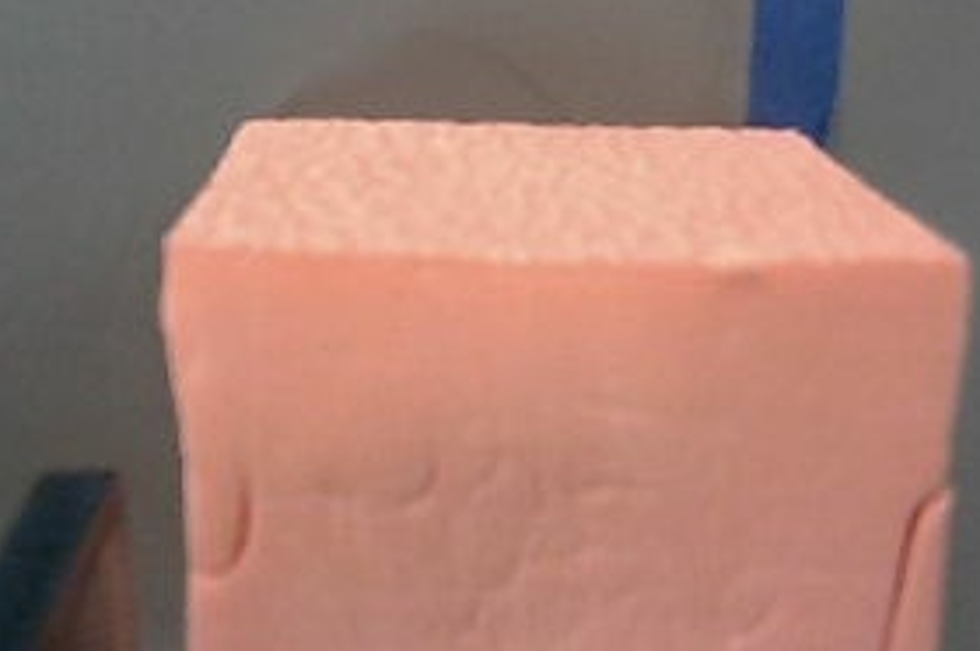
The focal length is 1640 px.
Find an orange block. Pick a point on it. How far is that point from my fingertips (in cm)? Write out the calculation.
Where the fingertips would meet: at (615, 517), depth ≈ 15.9 cm
Orange block: at (565, 414), depth ≈ 11.6 cm
Ahead = object depth - fingertip depth = 11.6 - 15.9 = -4.3 cm
Right of the fingertips ≈ -0.7 cm
Down from the fingertips ≈ -1.8 cm
Straight-line distance = √(ahead² + right² + down²) = √((-4.3)² + (-0.7)² + (-1.8)²) = 4.7 cm
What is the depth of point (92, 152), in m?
0.173
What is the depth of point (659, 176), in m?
0.147
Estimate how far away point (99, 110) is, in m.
0.172
